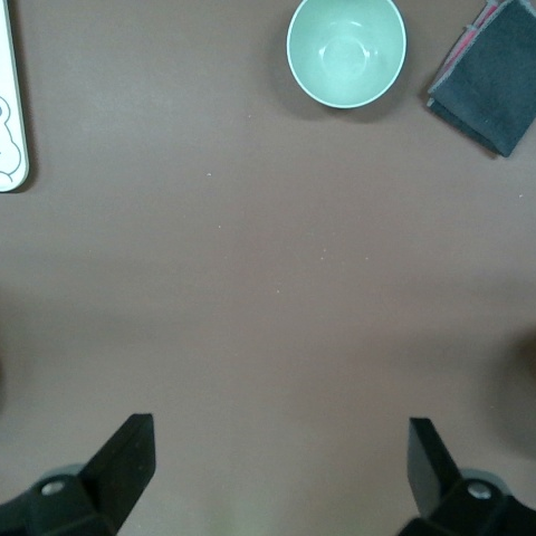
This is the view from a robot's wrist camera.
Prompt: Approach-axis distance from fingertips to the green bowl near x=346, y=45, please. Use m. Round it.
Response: 0.34

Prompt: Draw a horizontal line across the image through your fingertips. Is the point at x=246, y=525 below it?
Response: yes

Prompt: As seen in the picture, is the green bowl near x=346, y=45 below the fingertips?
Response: no

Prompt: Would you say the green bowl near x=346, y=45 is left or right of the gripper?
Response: right

